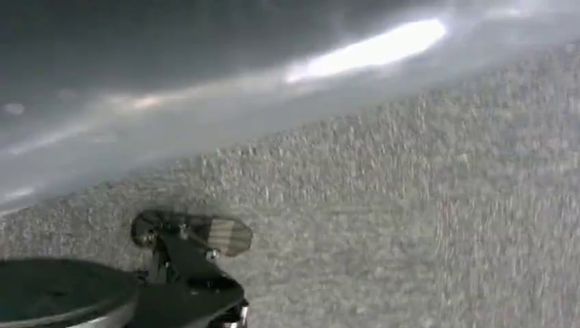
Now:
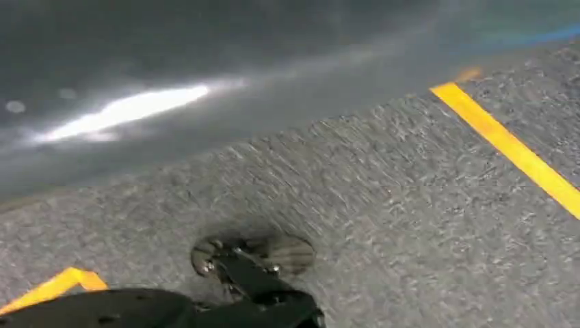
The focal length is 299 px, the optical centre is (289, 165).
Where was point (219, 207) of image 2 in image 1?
[169, 185]
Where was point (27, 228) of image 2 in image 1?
out of view
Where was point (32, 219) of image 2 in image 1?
out of view
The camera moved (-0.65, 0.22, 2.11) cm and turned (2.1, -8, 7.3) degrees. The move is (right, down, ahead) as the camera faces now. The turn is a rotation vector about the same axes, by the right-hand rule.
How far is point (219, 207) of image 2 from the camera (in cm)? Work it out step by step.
In image 1: (169, 185)
Lens distortion: small
Corrected for the turn = (169, 185) rotated by (-2.1, 8, -7.3) degrees = (219, 207)
Parallax in x = 219 - 219 = 0 px, too small to triangulate
Depth by eye ≈ 50.3 cm
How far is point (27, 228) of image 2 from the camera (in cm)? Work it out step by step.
In image 1: out of view, so can't triangulate
Depth by eye ≈ 53.8 cm
